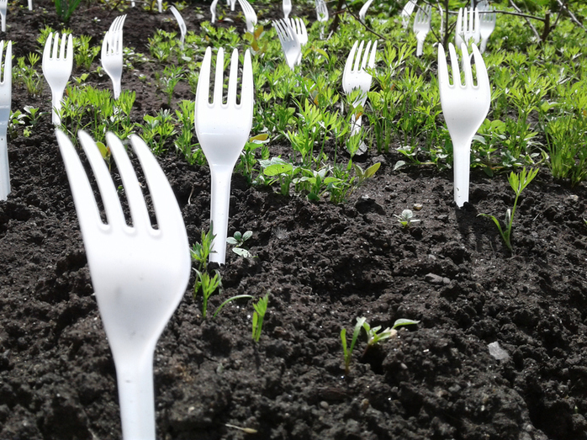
By my estimate, the fork handle @ <219, 211> is 311mm from the camera.
The distance from the small sprout @ <370, 336> to the fork handle @ <219, 211> is 77mm.
The Euclidean distance from the spot at <478, 343> to the fork head @ <126, 248> measures 149mm.
Out of the small sprout @ <370, 336> and the fork head @ <126, 248>, closest to the camera is the fork head.
The distance between the lens and the spot at <281, 209> is 365mm.
Of the spot at <478, 343> and the spot at <370, 235>, the more remote from the camera is the spot at <370, 235>.
